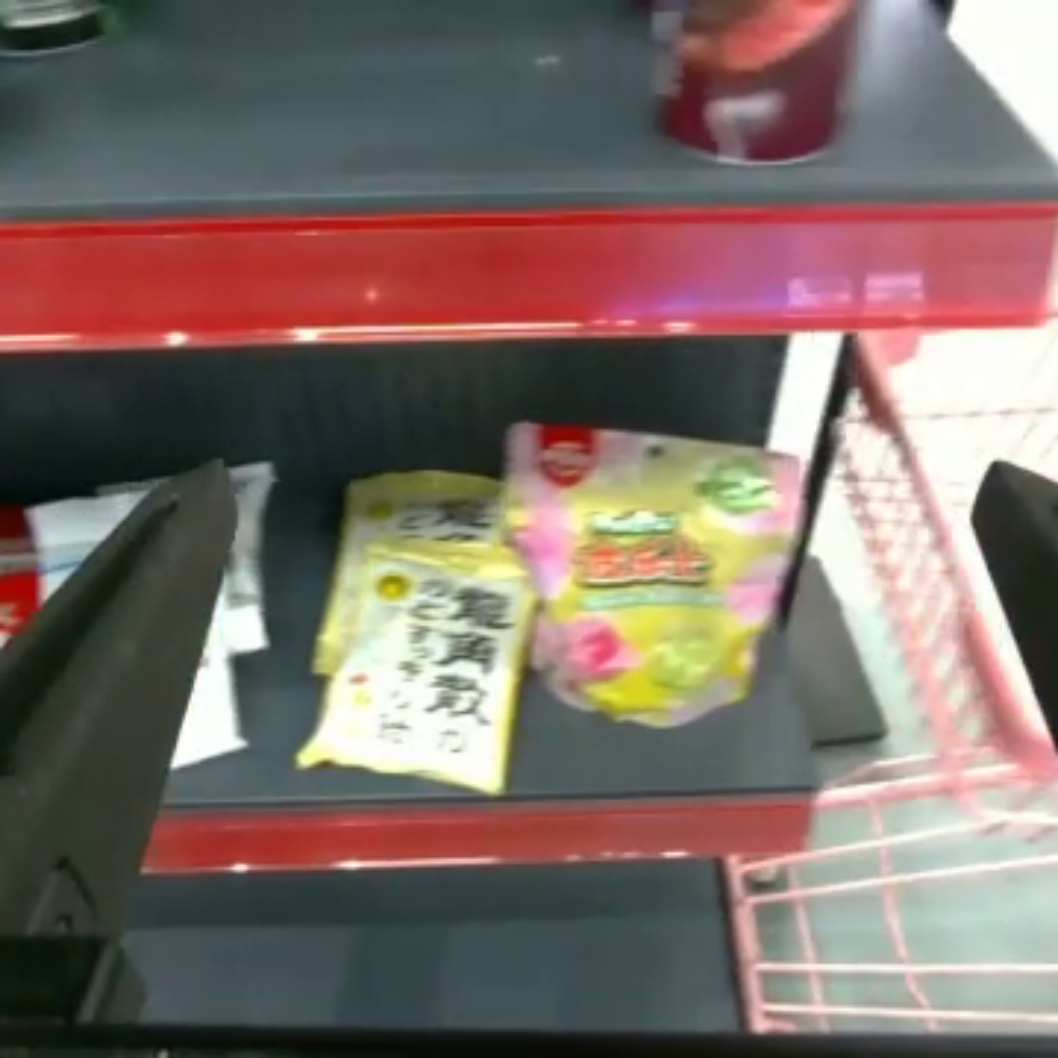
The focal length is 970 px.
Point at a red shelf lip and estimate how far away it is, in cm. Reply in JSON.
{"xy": [683, 268], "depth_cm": 31.5}
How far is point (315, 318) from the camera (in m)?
0.320
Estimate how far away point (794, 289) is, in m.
0.319
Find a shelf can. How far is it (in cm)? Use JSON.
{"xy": [753, 54], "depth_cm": 29.3}
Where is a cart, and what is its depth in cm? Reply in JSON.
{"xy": [924, 900], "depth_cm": 100.7}
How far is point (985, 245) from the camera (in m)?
0.314
